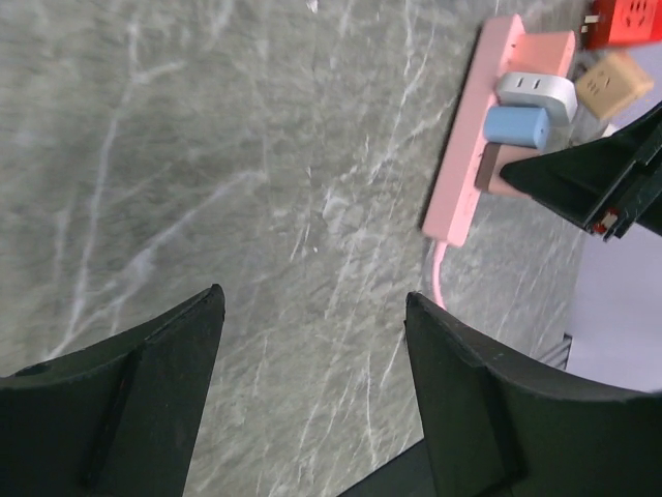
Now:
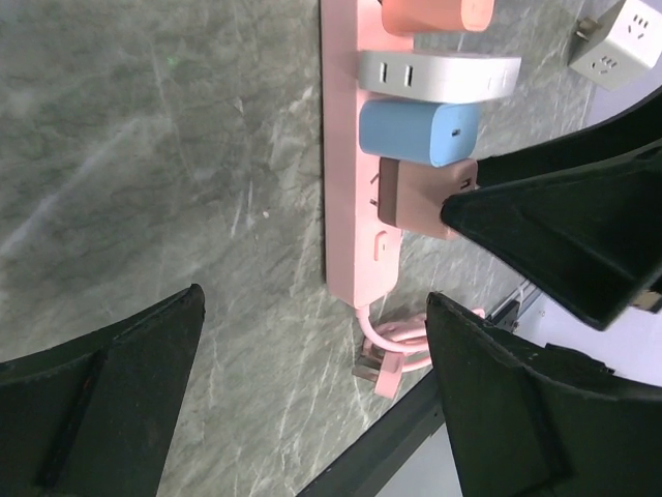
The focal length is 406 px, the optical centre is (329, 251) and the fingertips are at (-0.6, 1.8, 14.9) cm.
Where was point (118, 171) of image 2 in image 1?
[231, 202]
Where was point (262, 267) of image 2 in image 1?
[307, 289]
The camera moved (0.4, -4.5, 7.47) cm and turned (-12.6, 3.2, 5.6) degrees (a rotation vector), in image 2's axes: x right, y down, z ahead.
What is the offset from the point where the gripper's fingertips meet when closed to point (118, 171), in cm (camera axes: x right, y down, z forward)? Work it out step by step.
Same point in image 1: (231, 202)
Lens distortion: small
With the camera's turn undone = (231, 202) rotated by (12.6, -3.2, -5.6) degrees = (192, 118)
Disparity in x = 192 − 118 = 74 px
Pixels from centre = 192 − 329 = -137 px
Depth = (focal length × move right − pixels from centre × move ahead) ÷ disparity = (406 × 0.4 − (-137) × 7.47) ÷ 74 = (162.4 − (-1023.39)) ÷ 74 = 1185.79 ÷ 74 = 16.0 cm
Right of the camera = (x − centre x) × depth ÷ focal length = (118 − 329) × 16.0 ÷ 406 = -8.3 cm
Down from the camera = (y − centre y) × depth ÷ focal length = (171 − 251) × 16.0 ÷ 406 = -3.2 cm
Offset = (right, down, depth) − fingertips = (-8.3, -3.2, 16.0) − (-0.6, 1.8, 14.9) = (-7.7, -5.0, 1.1) cm
Between the fingers? no
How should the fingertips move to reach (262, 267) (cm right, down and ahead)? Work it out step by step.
Same point in image 1: (307, 289)
Lens distortion: small
With the camera's turn undone = (307, 289) rotated by (12.6, -3.2, -5.6) degrees = (283, 203)
Disparity in y = 203 − 267 = -64 px
Pixels from centre = 203 − 251 = -48 px
Depth = (focal length × move down − pixels from centre × move ahead) ÷ disparity = (406 × (-4.5) − (-48) × 7.47) ÷ (-64) = (-1827 − (-358.56)) ÷ (-64) = -1468.44 ÷ (-64) = 22.9 cm
Right of the camera = (x − centre x) × depth ÷ focal length = (262 − 329) × 22.9 ÷ 406 = -3.8 cm
Down from the camera = (y − centre y) × depth ÷ focal length = (267 − 251) × 22.9 ÷ 406 = 0.9 cm
Offset = (right, down, depth) − fingertips = (-3.8, 0.9, 22.9) − (-0.6, 1.8, 14.9) = (-3.2, -0.9, 8.0) cm
Between the fingers? no
